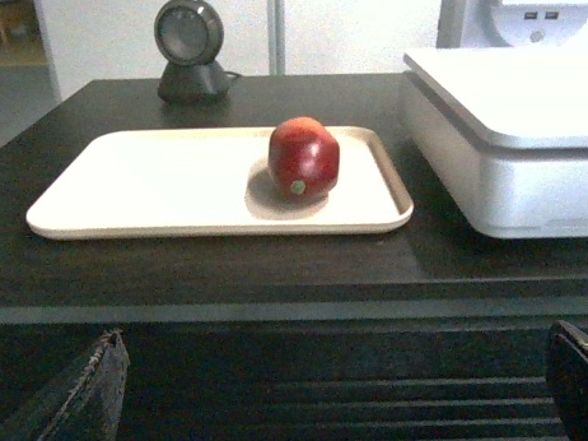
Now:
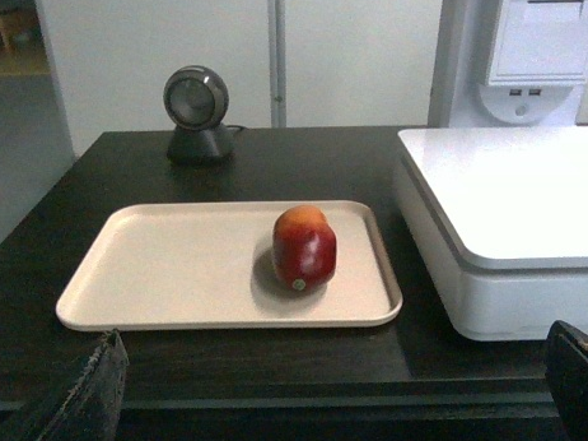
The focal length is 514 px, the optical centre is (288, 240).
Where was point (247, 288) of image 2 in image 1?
[241, 199]
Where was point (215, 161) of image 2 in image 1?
[210, 98]
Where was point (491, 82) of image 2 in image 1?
[506, 0]
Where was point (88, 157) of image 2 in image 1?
[75, 98]
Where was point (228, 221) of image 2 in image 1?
[222, 147]
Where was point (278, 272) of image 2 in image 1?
[274, 178]
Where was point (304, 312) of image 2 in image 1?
[304, 217]
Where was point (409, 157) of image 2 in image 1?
[419, 69]
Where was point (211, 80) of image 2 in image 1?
[206, 12]
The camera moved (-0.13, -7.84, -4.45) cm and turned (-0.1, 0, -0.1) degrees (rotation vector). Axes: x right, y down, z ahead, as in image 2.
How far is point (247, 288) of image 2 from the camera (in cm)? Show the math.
Same point in image 1: (241, 199)
Lens distortion: small
With the camera's turn undone = (241, 199) rotated by (0.1, 0, 0.1) degrees = (241, 198)
Shift in y = 198 - 288 = -90 px
Pixels from centre = 198 - 240 = -42 px
Depth = (focal length · move down - pixels from centre · move ahead) / shift = (514 · (-7.84) - (-42) · (-4.45)) / (-90) = (-4029.76 - 186.9) / (-90) = -4216.66 / (-90) = 46.9 cm
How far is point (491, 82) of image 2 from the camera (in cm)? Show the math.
Same point in image 1: (506, 0)
Lens distortion: small
With the camera's turn undone = (506, 0) rotated by (0.1, 0, 0.1) degrees = (507, -1)
Shift in y = -1 - 82 = -83 px
Pixels from centre = -1 - 240 = -241 px
Depth = (focal length · move down - pixels from centre · move ahead) / shift = (514 · (-7.84) - (-241) · (-4.45)) / (-83) = (-4029.76 - 1072.45) / (-83) = -5102.21 / (-83) = 61.5 cm
